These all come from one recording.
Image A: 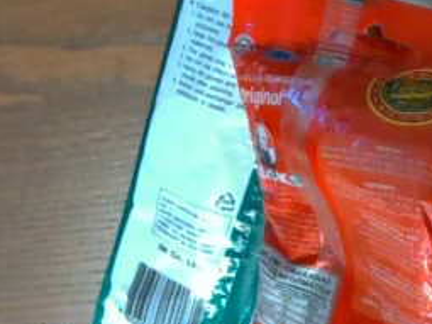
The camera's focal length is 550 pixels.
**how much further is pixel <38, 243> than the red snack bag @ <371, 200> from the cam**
133 mm

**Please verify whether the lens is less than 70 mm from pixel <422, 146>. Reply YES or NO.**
NO

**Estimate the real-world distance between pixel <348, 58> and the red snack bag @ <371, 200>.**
49 mm

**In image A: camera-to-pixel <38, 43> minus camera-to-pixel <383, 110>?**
105 mm

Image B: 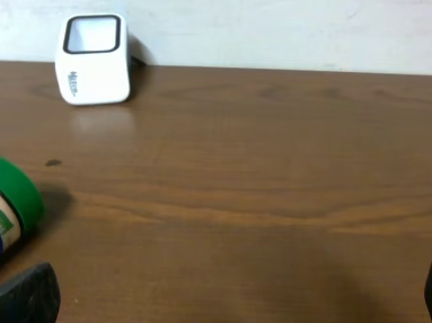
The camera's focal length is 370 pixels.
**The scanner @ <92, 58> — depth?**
446 mm

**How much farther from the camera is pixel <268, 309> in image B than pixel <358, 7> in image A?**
69 mm

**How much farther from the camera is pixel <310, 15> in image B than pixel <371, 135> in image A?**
361 mm

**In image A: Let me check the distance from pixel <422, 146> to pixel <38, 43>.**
180 mm

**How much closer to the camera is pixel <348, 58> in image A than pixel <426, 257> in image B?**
102 mm

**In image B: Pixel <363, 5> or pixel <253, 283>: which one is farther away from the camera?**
pixel <363, 5>

